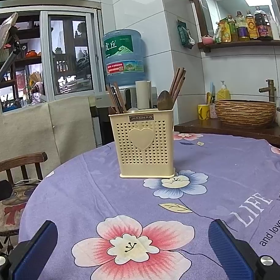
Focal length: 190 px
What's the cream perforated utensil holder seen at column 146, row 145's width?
Around 13.2 cm across.
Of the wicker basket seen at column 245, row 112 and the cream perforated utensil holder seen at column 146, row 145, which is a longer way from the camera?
The wicker basket sits farther back.
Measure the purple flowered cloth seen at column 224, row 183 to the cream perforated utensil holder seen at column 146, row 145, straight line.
roughly 19.0 cm
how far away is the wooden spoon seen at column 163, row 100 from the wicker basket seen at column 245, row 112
The distance is about 64.5 cm.
